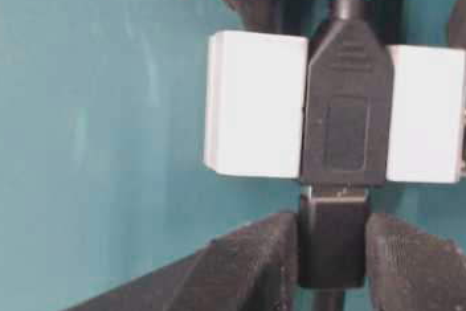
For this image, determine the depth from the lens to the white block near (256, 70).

approx. 15.9 cm

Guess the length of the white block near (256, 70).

approx. 2.6 cm

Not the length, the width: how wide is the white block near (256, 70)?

approx. 1.8 cm

